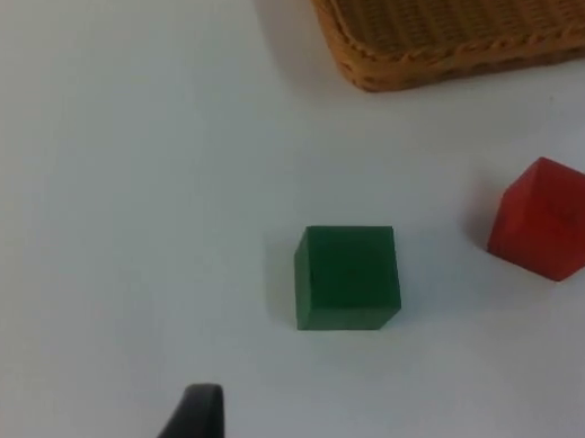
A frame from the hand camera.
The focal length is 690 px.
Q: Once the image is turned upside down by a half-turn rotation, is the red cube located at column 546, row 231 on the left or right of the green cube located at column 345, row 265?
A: left
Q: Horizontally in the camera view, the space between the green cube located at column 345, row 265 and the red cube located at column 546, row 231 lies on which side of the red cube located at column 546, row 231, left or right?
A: left
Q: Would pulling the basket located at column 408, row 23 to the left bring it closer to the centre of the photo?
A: yes
